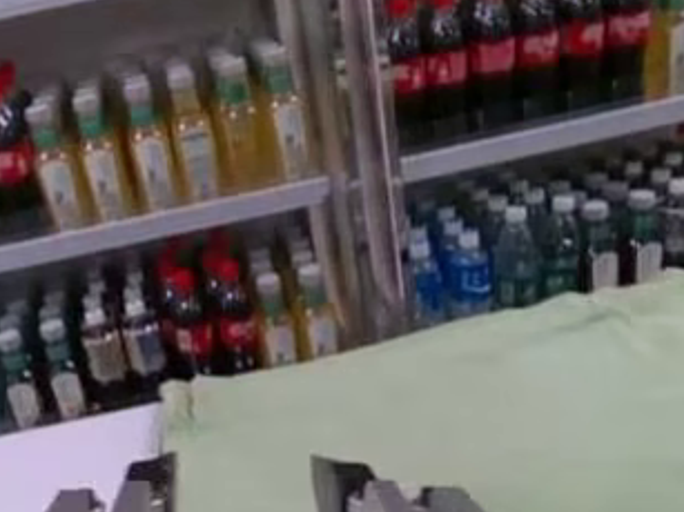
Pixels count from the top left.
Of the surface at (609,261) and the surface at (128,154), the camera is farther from the surface at (609,261).
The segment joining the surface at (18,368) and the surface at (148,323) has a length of 22.5 centimetres.
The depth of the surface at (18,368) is 111.4 centimetres.
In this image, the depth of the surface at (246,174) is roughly 113.7 centimetres.
